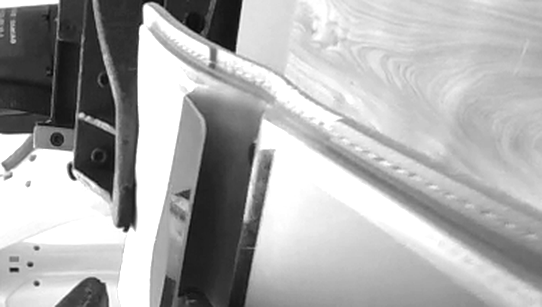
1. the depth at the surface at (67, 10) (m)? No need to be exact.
0.24 meters
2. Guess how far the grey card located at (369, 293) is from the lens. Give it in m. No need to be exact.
0.10 meters
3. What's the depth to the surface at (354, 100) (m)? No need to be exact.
0.63 meters
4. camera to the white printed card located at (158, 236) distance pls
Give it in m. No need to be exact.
0.14 meters
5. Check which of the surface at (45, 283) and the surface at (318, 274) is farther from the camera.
The surface at (45, 283)
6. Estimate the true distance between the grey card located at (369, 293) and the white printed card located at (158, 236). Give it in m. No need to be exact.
0.06 meters
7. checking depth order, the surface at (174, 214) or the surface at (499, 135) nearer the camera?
The surface at (174, 214)
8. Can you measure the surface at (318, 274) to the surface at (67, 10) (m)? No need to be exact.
0.17 meters
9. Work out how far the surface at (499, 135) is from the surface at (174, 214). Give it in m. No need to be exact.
0.35 meters
